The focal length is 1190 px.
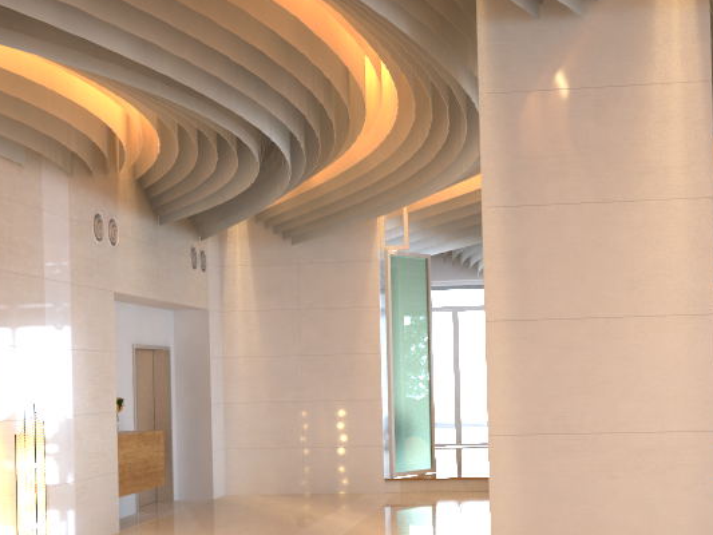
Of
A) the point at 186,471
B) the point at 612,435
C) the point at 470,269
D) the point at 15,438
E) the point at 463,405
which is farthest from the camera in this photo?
the point at 463,405

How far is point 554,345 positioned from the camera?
6.40 m

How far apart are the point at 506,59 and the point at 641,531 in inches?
105

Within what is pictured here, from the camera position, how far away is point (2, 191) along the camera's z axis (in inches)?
414

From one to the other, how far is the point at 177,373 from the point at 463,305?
875 centimetres

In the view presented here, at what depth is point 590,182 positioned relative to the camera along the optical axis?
21.1ft

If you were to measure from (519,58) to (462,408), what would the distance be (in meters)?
17.5

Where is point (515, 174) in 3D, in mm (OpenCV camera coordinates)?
(872, -505, 6521)

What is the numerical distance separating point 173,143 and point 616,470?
23.9ft

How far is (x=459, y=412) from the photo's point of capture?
77.3ft

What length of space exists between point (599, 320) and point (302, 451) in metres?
10.7

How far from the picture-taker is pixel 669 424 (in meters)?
6.26

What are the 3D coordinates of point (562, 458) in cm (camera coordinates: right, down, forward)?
(112, 103, 634)

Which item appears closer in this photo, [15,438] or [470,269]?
[15,438]

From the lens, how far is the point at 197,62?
7.68 metres

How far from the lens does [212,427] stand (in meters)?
16.2

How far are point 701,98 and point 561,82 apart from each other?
0.75 metres

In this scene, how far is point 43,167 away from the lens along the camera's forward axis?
11.4 m

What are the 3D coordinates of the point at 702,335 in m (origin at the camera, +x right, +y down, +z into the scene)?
(1.85, 0.36, 6.27)

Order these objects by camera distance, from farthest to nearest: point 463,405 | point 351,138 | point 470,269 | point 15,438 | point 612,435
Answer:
point 463,405
point 470,269
point 351,138
point 15,438
point 612,435

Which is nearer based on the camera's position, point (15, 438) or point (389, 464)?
point (15, 438)

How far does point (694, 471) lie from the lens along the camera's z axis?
20.4 feet
